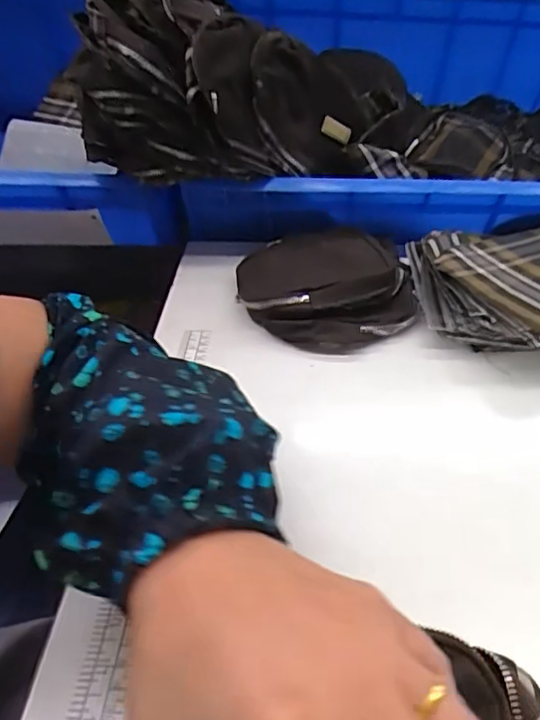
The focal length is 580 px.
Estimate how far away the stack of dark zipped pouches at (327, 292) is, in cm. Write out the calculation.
Edge pixels: (236, 291), (415, 292)
Physical size: about 16.3 cm
Size in the image = sqrt((415 - 236)^2 + (292 - 291)^2) = 179 px
Depth = focal length * physical size / size in the image = 580 * 16.3 / 179 = 52.8 cm
